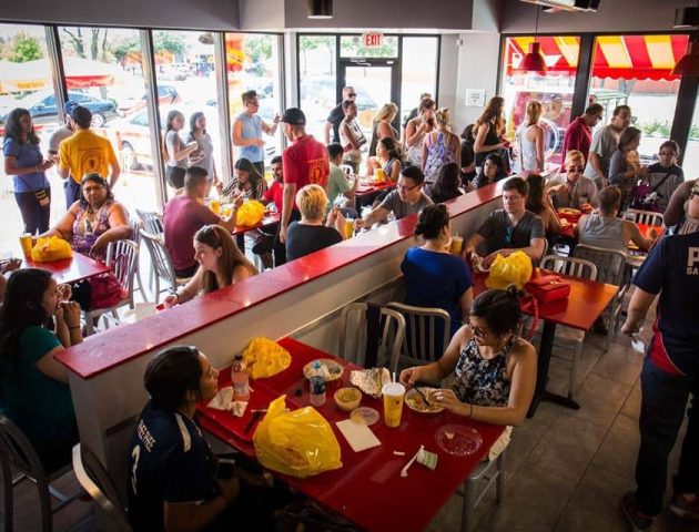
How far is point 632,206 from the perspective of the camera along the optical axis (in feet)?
21.5

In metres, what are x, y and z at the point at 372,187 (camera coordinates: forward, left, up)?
(6.54, -0.26, 0.90)

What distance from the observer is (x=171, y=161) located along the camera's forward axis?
6.99 meters

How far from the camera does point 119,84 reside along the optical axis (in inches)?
289

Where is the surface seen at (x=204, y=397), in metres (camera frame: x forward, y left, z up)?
(2.12, 0.54, -0.49)

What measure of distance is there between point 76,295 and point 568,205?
15.2 ft

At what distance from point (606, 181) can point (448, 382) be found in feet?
14.7

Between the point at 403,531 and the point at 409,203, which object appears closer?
the point at 403,531

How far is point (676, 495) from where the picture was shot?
3.06 meters

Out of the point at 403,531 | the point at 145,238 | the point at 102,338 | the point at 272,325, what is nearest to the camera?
the point at 403,531

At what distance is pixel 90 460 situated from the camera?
6.86ft

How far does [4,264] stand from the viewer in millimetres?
3840

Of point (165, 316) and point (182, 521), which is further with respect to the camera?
point (165, 316)

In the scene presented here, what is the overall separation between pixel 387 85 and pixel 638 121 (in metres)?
4.01

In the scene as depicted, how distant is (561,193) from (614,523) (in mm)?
3589

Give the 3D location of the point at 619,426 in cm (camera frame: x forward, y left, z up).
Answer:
(373, -178, -106)

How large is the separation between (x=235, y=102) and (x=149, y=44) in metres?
1.74

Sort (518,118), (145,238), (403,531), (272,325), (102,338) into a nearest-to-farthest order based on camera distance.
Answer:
(403,531) < (102,338) < (272,325) < (145,238) < (518,118)

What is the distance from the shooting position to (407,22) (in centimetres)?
799

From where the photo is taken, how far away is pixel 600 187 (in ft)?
22.1

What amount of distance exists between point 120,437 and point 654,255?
261 cm

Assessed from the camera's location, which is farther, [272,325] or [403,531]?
[272,325]

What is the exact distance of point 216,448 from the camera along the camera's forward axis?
299cm
